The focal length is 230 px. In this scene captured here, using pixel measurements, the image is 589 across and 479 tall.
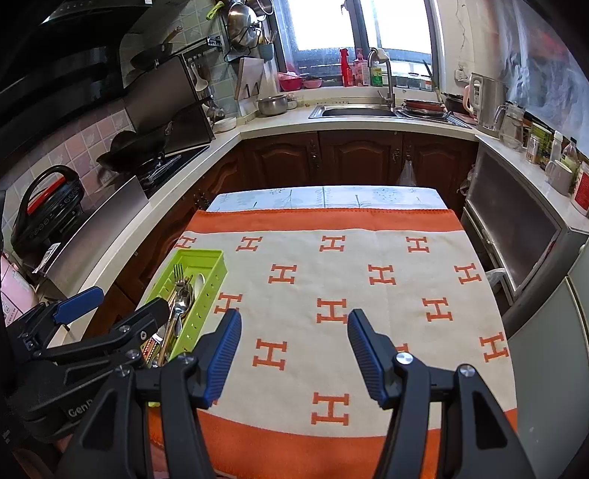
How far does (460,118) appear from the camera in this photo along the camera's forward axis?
86.2 centimetres

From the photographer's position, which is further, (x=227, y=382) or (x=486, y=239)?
(x=486, y=239)

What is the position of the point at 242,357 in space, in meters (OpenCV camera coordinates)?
(-0.075, 0.168, 0.289)

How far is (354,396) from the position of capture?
0.227 metres

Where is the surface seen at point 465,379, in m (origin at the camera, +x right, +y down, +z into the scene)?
(0.065, 0.051, 0.055)

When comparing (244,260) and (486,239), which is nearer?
(244,260)

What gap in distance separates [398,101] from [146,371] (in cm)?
154.3

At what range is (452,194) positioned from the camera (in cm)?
90.9

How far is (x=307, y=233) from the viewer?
1.560 ft

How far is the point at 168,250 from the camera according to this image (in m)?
0.578

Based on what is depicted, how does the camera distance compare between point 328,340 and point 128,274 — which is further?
point 128,274

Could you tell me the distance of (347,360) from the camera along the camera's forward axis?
0.266 metres

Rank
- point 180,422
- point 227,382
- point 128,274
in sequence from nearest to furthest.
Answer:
point 180,422, point 227,382, point 128,274

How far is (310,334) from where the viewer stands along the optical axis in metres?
0.306

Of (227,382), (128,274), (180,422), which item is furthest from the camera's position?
(128,274)

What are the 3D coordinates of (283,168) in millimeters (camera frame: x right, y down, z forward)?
(-51, -329, 1025)

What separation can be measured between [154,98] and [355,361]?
1.166 metres

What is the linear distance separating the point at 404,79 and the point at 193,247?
4.917 feet

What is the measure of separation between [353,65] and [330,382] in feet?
5.042

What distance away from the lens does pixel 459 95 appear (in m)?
0.856

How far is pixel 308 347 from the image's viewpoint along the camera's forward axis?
29.0cm

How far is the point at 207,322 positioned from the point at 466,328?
417mm

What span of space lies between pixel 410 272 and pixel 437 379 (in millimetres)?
329
